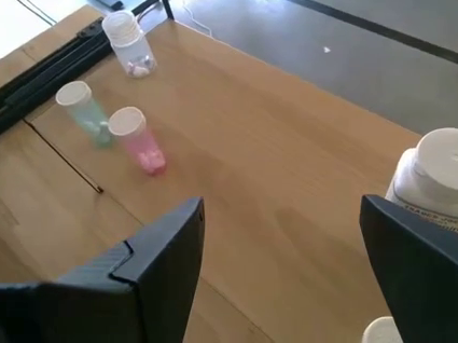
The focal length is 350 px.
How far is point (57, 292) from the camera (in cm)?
3.7
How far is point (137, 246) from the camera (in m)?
0.071
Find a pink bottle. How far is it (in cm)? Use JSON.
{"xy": [129, 128], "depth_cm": 24.9}
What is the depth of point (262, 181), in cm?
28.2
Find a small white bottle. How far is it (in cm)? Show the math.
Location: (132, 47)
Edges: (114, 12), (144, 75)
Size in the image = sqrt((144 - 114)^2 + (75 - 12)^2) = 70 px
True size: about 6.6 cm
Depth = focal length * true size / size in the image = 350 * 6.6 / 70 = 33.0 cm
